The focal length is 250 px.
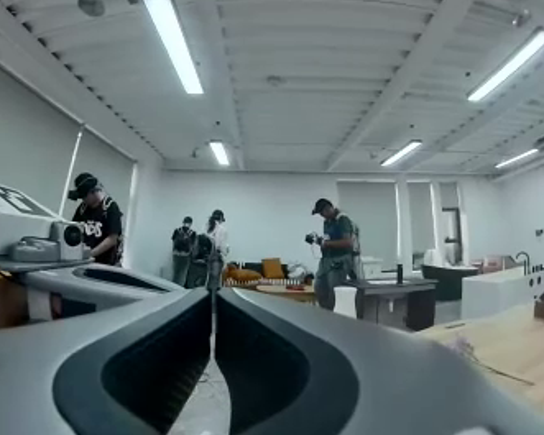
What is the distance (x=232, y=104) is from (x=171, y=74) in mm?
846

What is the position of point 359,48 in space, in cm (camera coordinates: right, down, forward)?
(89.8, -154.1, 201.8)

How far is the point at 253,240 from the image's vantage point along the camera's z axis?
5.183 m

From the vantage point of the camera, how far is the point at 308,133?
4.003 meters

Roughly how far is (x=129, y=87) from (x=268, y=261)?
401.3 centimetres

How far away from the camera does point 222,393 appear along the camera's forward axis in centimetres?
166.9

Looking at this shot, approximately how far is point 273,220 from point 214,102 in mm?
2884

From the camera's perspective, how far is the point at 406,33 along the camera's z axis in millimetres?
1795

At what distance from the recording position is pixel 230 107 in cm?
289.8

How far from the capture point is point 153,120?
11.011 feet

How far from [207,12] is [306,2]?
0.777 m

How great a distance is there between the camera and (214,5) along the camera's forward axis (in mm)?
1391

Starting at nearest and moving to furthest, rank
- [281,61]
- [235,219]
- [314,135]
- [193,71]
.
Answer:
[193,71]
[281,61]
[314,135]
[235,219]

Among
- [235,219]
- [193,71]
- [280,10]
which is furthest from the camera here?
[235,219]

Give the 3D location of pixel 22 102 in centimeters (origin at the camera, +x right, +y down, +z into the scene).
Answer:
(-264.9, -114.3, 163.0)

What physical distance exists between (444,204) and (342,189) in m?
2.421

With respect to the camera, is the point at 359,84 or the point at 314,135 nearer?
the point at 359,84

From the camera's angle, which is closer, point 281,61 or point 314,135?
point 281,61

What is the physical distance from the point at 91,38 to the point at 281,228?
4.567 meters

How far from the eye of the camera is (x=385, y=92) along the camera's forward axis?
2.677 m

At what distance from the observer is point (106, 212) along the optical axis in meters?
1.789

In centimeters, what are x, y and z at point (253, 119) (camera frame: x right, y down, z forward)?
(-23.2, -143.2, 343.8)

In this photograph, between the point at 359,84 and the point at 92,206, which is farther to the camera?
the point at 359,84
